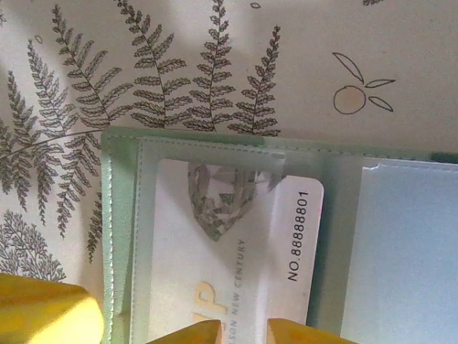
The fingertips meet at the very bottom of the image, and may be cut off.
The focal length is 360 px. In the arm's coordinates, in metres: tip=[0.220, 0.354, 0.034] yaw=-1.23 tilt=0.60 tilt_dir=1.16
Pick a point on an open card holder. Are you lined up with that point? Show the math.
Open card holder: at (439, 275)
Where the gripper would land if lowered straight down: (260, 324)
Offset right in the picture ≈ 0.045 m
Offset up in the picture ≈ 0.017 m
Picture right, in the arm's axes = (cos(yaw), sin(yaw)) = (cos(-1.23), sin(-1.23)) = (0.334, -0.942)
Picture up, in the arm's axes = (-sin(yaw), cos(yaw)) = (0.942, 0.334)
Move = offset right × picture right + offset up × picture up = 0.045 × (0.334, -0.942) + 0.017 × (0.942, 0.334) = (0.031, -0.037) m
Goal = tip + move = (0.220, 0.354) + (0.031, -0.037) = (0.251, 0.317) m
Distance to move = √(0.031² + (-0.037)²) = 0.048 m
Lined up (within 0.02 m)? 0.048 ≥ 0.02, so no
